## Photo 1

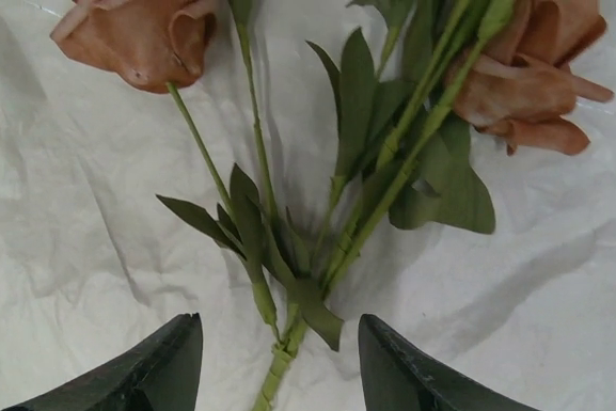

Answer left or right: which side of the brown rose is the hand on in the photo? right
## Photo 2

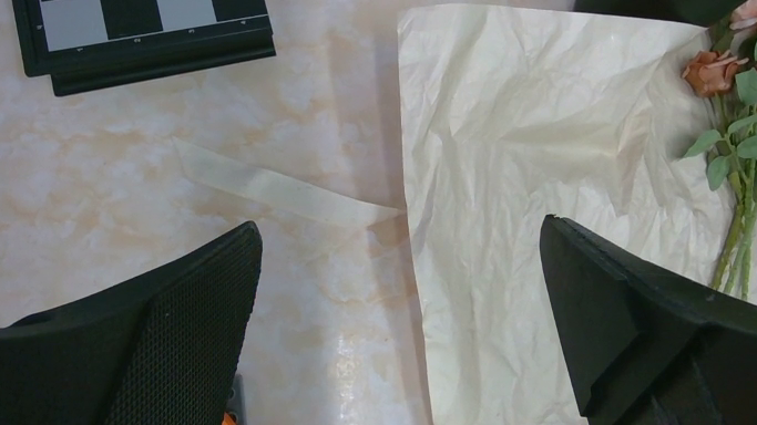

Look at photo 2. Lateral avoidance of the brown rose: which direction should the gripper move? left
